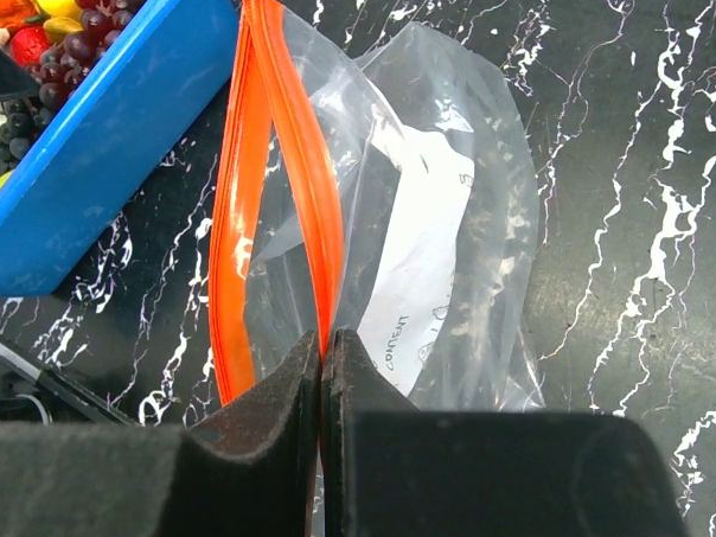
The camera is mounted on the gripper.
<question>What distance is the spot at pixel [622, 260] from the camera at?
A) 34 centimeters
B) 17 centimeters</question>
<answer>A)</answer>
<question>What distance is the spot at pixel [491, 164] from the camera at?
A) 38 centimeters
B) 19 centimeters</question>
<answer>A)</answer>
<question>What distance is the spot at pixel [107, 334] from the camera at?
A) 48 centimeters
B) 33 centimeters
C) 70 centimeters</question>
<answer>A)</answer>
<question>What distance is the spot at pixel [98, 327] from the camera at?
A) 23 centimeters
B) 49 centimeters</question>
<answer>B)</answer>
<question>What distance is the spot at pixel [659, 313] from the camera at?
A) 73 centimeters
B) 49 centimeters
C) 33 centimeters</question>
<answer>C)</answer>
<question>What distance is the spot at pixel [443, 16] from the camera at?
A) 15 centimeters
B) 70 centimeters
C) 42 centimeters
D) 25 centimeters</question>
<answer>C)</answer>
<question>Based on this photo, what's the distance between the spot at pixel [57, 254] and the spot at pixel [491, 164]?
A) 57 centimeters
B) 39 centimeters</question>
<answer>B)</answer>
